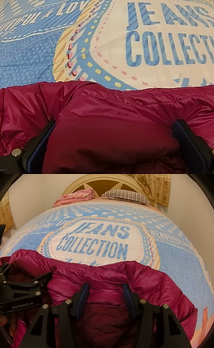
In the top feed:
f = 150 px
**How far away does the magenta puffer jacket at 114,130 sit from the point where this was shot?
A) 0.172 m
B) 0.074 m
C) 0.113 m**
B) 0.074 m

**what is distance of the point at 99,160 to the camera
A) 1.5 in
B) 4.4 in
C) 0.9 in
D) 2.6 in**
D) 2.6 in

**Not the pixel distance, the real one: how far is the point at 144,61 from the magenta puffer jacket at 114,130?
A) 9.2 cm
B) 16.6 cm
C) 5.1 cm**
A) 9.2 cm

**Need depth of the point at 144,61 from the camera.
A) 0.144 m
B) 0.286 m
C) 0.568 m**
A) 0.144 m

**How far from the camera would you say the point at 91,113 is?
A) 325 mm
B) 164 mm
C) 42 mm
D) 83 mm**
D) 83 mm

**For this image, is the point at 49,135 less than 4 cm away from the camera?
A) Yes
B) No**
B) No

